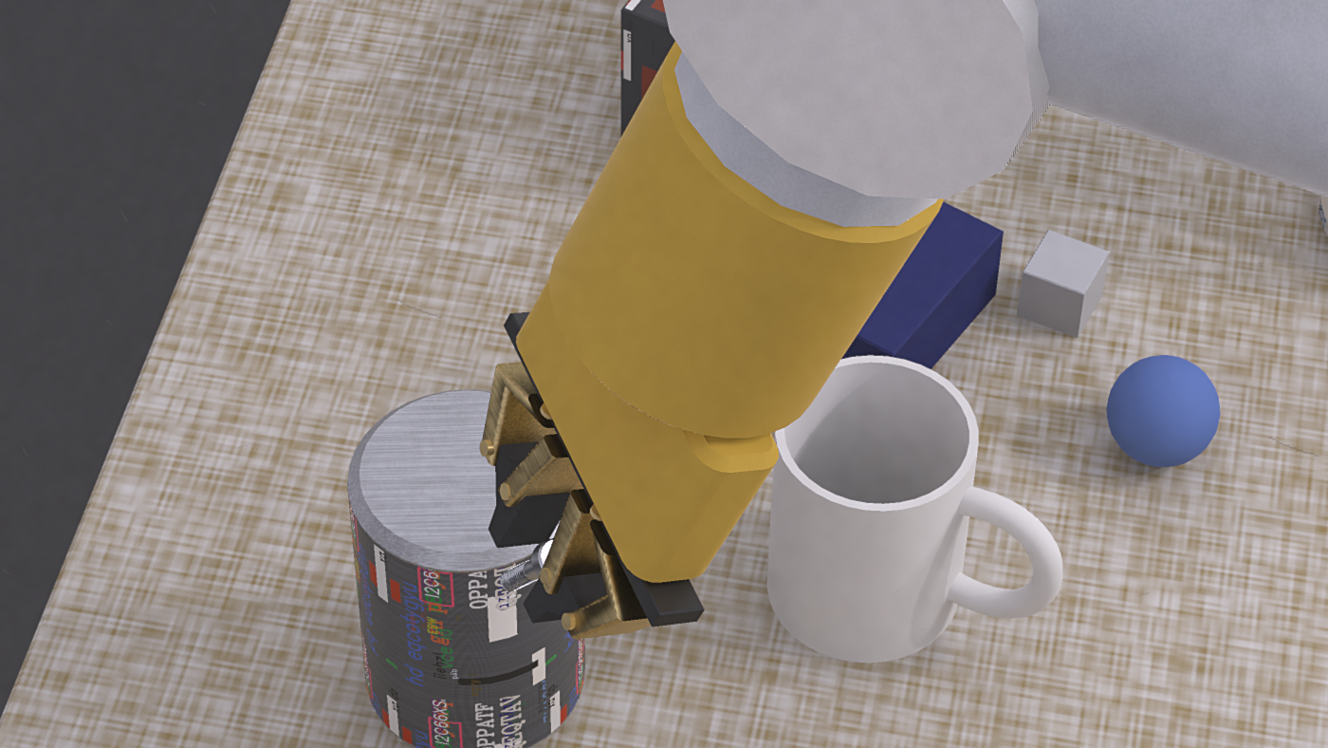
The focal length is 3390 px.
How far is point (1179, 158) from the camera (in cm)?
131.4
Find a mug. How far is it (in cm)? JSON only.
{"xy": [888, 552], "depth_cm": 110.8}
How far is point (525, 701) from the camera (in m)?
1.103
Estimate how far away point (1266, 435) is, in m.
1.222
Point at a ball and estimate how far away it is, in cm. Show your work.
Pixel: (1163, 411)
Opposite edges: (1107, 411), (1219, 411)
Size in the image = 1219 - 1107 = 112 px
Real size ≈ 3.9 cm
Depth = focal length · real size / size in the image = 3390 · 3.9 / 112 = 118.0 cm
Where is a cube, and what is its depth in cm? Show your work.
Pixel: (1062, 283)
Opposite edges: (1046, 325), (1078, 240)
Size in the image = √((1078 - 1046)² + (325 - 240)²) = 91 px
Real size ≈ 3.3 cm
Depth = focal length · real size / size in the image = 3390 · 3.3 / 91 = 122.9 cm
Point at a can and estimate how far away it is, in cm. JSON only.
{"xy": [448, 590], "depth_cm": 105.1}
